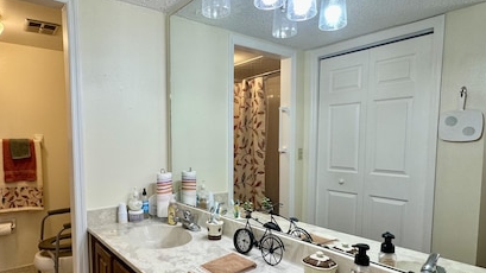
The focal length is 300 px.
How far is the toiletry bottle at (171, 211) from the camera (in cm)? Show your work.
Edge pixels: (171, 198), (171, 225)
Actual span ≈ 17.2 cm
Span in the image = 225 - 198 = 27 px
Distance = focal length · actual span / span in the image = 300 · 17.2 / 27 = 191.1 cm
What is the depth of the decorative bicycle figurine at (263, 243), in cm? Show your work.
Edge pixels: (272, 214), (272, 266)
Actual span ≈ 23.8 cm
Span in the image = 266 - 214 = 52 px
Distance = focal length · actual span / span in the image = 300 · 23.8 / 52 = 137.3 cm
